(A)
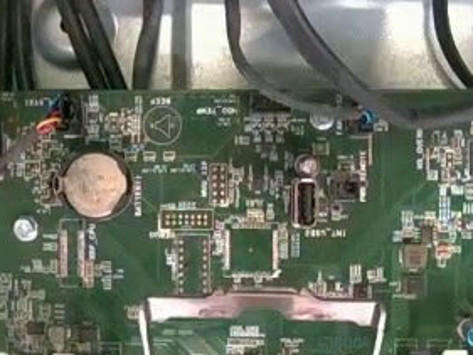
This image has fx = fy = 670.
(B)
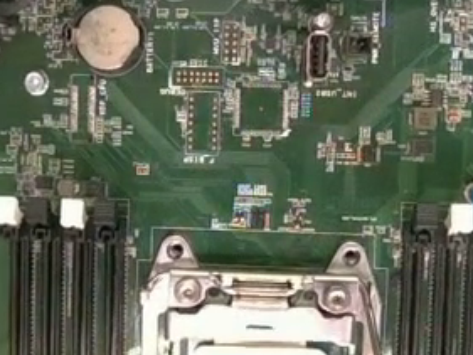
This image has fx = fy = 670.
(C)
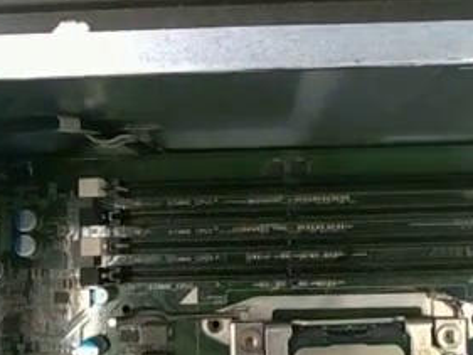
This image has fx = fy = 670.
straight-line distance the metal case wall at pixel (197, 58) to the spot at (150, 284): 157 mm.
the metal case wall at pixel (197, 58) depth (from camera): 97 mm.
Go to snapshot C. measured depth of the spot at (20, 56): 98 mm.
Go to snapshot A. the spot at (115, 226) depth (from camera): 212 mm.
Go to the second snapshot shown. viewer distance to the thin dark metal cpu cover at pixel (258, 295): 207 mm.
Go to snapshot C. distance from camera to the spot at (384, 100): 170 mm.
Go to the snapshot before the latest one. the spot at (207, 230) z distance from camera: 213 mm.
